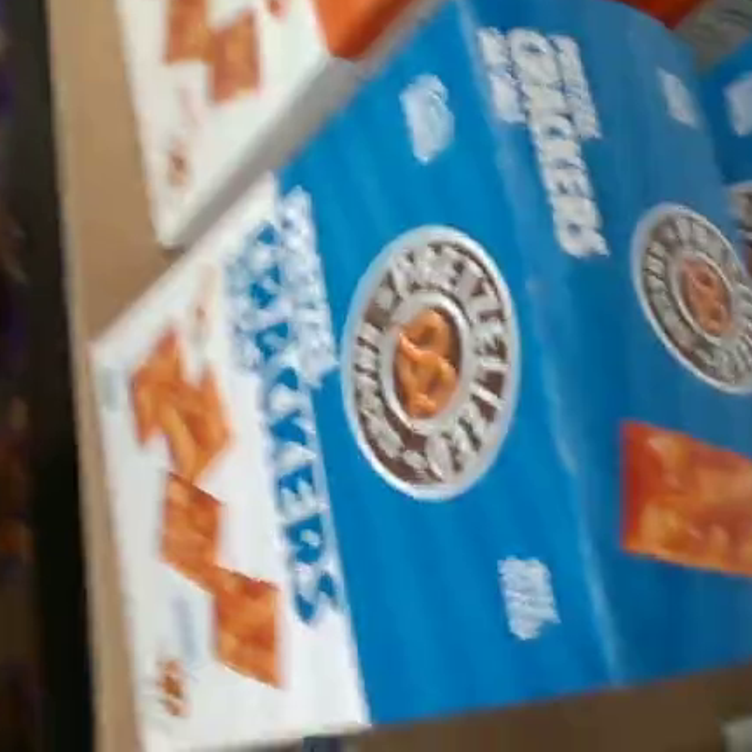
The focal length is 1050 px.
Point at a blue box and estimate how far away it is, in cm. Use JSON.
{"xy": [536, 482], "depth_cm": 19.1}
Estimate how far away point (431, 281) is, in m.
0.22
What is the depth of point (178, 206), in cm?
38.8
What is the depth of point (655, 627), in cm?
17.9
